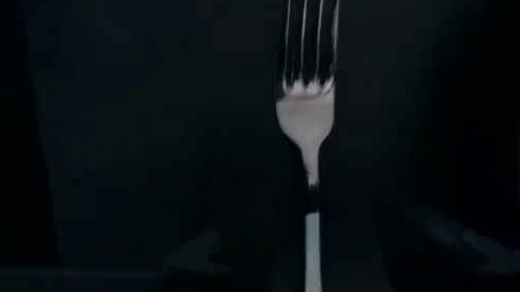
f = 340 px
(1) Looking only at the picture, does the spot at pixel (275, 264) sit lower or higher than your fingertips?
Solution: Lower.
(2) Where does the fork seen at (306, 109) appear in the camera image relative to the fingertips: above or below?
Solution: Above.
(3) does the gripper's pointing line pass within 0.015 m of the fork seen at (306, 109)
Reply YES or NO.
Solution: NO.
